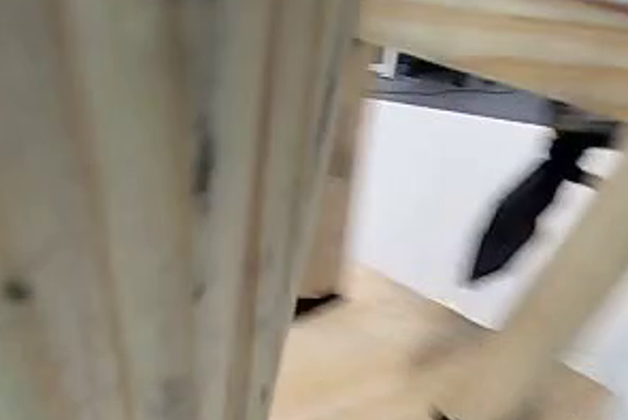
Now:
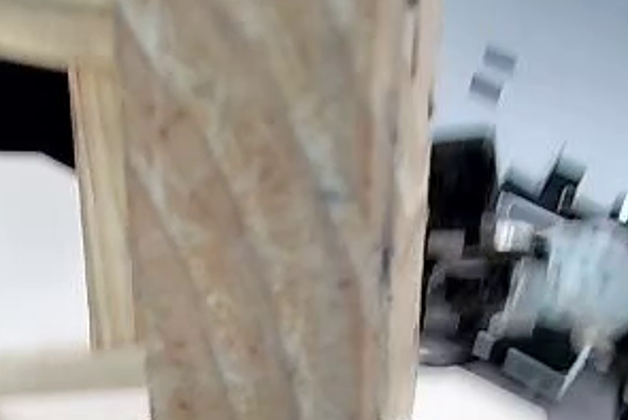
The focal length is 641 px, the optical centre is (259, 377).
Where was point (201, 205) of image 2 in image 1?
moved
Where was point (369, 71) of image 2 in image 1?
moved
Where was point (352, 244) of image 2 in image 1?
moved
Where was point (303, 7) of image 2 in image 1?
moved
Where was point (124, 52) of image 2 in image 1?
moved
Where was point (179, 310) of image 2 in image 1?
moved
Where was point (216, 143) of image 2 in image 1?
moved
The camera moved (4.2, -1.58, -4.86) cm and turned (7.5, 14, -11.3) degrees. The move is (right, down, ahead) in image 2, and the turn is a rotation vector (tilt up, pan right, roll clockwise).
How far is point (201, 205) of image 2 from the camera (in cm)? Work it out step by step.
Match in image 1: it moved, so can't triangulate
Estimated depth ≈ 7.7 cm
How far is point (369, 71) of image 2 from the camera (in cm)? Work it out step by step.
Match in image 1: it moved, so can't triangulate
Estimated depth ≈ 7.1 cm
